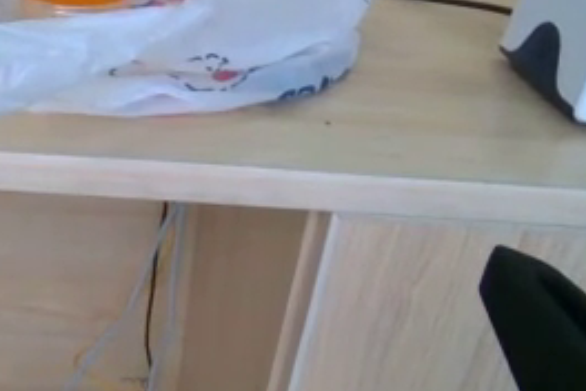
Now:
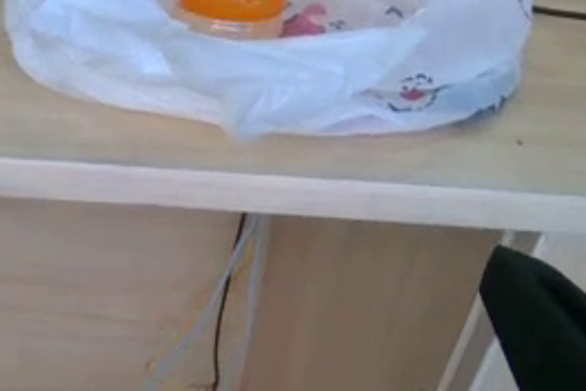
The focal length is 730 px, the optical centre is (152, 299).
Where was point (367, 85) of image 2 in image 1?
[120, 62]
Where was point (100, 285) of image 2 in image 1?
[28, 277]
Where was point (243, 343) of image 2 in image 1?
[171, 335]
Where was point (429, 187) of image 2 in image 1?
[210, 166]
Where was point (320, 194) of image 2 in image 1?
[102, 173]
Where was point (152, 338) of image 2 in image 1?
[83, 331]
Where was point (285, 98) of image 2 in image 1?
[25, 74]
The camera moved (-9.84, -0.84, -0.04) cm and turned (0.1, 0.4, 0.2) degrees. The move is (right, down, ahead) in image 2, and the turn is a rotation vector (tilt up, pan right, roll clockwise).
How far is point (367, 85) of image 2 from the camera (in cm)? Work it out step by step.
Same point in image 1: (120, 62)
Lens distortion: small
With the camera's turn undone = (120, 62) rotated by (-0.1, -0.4, -0.2) degrees = (114, 63)
Shift in x = 114 - 367 = -253 px
Pixels from centre = 114 - 152 = -38 px
Depth = (focal length * move right - pixels from centre * move ahead) / shift = (730 * (-9.84) - (-38) * (-0.04)) / (-253) = (-7183.2 - 1.52) / (-253) = -7184.72 / (-253) = 28.4 cm
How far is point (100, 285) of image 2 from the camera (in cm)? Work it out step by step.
Same point in image 1: (28, 277)
Lens distortion: small
With the camera's turn undone = (28, 277) rotated by (-0.1, -0.4, -0.2) degrees = (23, 279)
Shift in x = 23 - 100 = -77 px
Pixels from centre = 23 - 152 = -129 px
Depth = (focal length * move right - pixels from centre * move ahead) / shift = (730 * (-9.84) - (-129) * (-0.04)) / (-77) = (-7183.2 - 5.16) / (-77) = -7188.36 / (-77) = 93.4 cm
